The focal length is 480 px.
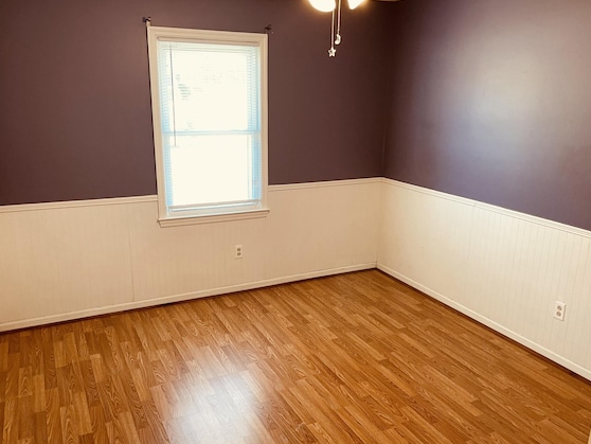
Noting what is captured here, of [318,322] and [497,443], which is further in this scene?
[318,322]

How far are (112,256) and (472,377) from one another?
110 inches

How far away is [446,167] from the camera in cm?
405

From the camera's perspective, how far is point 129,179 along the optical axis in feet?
12.4

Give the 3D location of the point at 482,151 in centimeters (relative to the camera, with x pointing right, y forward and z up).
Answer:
(142, 367, 54)

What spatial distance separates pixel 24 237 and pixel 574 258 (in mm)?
3793

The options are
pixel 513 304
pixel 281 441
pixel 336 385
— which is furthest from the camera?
pixel 513 304

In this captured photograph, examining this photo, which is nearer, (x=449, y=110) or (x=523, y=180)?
(x=523, y=180)

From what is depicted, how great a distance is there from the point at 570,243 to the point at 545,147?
640 millimetres

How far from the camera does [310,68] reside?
424 centimetres

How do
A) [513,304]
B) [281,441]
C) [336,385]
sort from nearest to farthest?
[281,441] → [336,385] → [513,304]

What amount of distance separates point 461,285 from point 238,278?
1933mm

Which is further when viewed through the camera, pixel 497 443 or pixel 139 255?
pixel 139 255

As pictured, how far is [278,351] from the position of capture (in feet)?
11.0

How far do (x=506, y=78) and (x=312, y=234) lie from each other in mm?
2120

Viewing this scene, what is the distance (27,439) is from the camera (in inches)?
96.1

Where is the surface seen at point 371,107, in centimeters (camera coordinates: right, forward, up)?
(72, 460, 108)

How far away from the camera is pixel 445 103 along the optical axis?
157 inches

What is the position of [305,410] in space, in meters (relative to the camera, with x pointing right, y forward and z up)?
(0.06, 2.70, -1.07)

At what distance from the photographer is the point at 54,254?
11.9 ft

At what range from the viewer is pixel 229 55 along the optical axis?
392cm

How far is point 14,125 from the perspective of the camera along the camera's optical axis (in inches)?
132

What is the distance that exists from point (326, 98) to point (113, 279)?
2401mm
